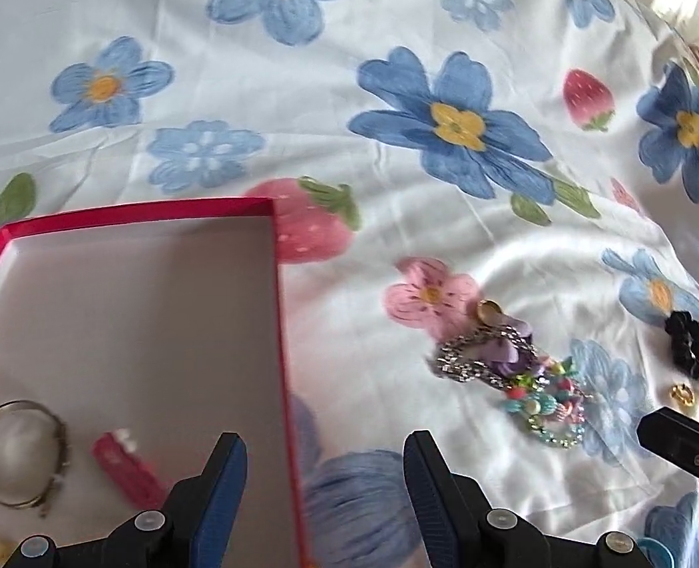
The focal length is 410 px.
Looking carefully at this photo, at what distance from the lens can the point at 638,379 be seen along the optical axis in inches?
11.16

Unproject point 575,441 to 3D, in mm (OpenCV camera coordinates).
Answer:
(155, 101, 232)

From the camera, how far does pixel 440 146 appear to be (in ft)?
1.53

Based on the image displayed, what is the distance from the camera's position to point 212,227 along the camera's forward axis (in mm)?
270

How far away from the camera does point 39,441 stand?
15.5cm

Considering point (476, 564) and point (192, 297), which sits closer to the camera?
point (476, 564)

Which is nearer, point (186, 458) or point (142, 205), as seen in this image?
point (186, 458)

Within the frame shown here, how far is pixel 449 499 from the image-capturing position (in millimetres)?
79

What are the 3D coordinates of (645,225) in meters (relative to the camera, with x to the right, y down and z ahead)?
(0.464, -0.108, 0.518)

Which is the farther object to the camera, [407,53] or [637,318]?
[407,53]

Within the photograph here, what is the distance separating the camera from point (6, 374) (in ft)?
0.58

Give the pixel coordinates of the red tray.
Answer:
(282, 308)

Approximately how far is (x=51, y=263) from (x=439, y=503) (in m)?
0.29

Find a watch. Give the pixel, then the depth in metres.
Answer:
(16,455), 0.146 metres

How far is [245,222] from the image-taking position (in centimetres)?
27.2

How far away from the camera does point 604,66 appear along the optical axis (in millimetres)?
531

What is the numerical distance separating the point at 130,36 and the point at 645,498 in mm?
649

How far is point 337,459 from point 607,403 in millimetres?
219

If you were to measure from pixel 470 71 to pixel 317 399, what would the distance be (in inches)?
20.11
